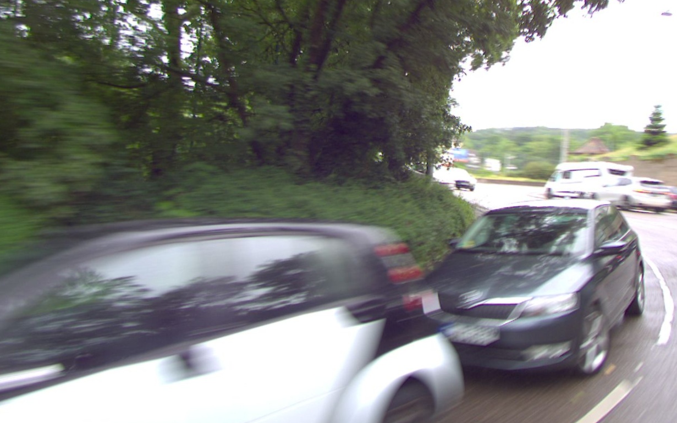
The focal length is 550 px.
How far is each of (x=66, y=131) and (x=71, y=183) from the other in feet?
2.24

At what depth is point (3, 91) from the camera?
652cm

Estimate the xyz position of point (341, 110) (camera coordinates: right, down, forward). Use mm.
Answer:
(56, -1981, 11076)

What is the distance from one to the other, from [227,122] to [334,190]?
2798mm

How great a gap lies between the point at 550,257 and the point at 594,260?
43 cm

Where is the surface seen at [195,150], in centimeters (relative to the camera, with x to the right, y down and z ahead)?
(-296, -122, 1151)

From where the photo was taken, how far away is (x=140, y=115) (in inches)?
432

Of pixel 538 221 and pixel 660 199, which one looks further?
pixel 660 199

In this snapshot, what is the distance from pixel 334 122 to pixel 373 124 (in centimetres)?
98

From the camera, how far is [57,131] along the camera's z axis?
6.84 m

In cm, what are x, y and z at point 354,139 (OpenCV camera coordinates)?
(35, -149, 1179)

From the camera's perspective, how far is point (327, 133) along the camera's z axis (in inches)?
442

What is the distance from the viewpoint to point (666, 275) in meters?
9.08

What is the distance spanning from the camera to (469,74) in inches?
426

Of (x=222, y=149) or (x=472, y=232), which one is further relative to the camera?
(x=222, y=149)

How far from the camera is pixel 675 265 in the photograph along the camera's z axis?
32.9ft

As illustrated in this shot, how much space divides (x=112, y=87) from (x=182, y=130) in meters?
2.13

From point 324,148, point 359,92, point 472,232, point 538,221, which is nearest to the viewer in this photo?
point 472,232

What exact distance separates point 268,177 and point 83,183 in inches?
139

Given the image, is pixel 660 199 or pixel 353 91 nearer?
pixel 353 91

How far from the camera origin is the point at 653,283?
8.53 meters

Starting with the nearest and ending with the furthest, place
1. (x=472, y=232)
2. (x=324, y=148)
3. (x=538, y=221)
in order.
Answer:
1. (x=472, y=232)
2. (x=538, y=221)
3. (x=324, y=148)

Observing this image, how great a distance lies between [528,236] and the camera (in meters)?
6.60
